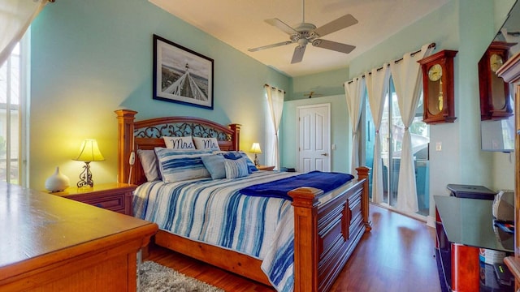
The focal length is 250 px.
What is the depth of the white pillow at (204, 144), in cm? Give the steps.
Endpoints: (194, 143), (218, 143)
Physical size ≈ 34.7 cm
Size in the image = 218 - 194 = 24 px
Distance = focal length × physical size / size in the image = 250 × 34.7 / 24 = 361.5 cm
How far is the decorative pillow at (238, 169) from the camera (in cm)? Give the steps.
Endpoints: (225, 169), (247, 166)
Physical size ≈ 27.2 cm
Size in the image = √((247 - 225)² + (169 - 166)²) = 22 px
Distance = focal length × physical size / size in the image = 250 × 27.2 / 22 = 309.1 cm
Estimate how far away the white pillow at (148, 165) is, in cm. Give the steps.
Endpoints: (145, 149), (153, 181)
Physical size ≈ 37.0 cm
Size in the image = √((153 - 145)² + (181 - 149)²) = 33 px
Distance = focal length × physical size / size in the image = 250 × 37.0 / 33 = 280.3 cm
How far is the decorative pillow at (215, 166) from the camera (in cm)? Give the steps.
Endpoints: (213, 153), (213, 179)
Physical size ≈ 29.6 cm
Size in the image = 179 - 153 = 26 px
Distance = focal length × physical size / size in the image = 250 × 29.6 / 26 = 284.6 cm
